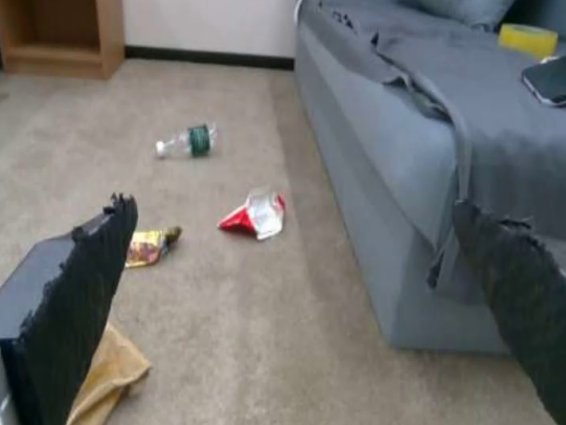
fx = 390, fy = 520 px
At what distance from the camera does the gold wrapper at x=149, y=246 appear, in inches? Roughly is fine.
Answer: 30 in
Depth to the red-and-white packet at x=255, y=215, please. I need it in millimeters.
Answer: 850 mm
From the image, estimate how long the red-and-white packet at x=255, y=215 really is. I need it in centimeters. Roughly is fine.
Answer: 13 cm
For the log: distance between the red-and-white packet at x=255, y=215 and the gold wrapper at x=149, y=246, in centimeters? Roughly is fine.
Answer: 23 cm
